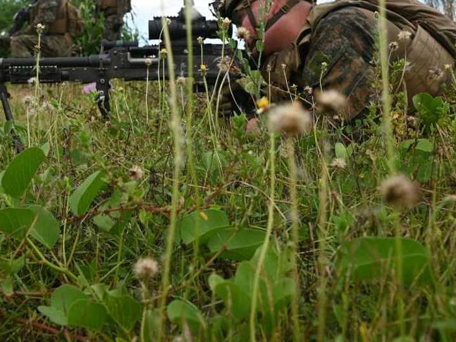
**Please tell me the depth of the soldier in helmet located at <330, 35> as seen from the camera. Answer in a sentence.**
It's about 1.86 m away.

